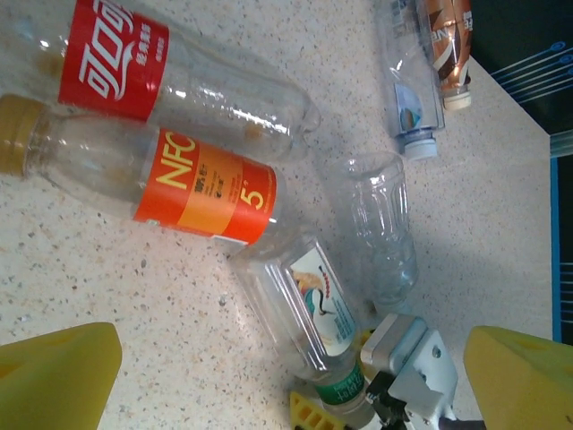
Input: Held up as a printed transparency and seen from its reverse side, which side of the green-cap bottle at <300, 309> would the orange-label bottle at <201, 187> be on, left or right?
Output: right
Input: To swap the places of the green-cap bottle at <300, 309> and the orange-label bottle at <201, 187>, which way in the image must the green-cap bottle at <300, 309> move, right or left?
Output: left
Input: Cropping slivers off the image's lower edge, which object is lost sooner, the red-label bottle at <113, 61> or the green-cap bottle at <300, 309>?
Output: the green-cap bottle
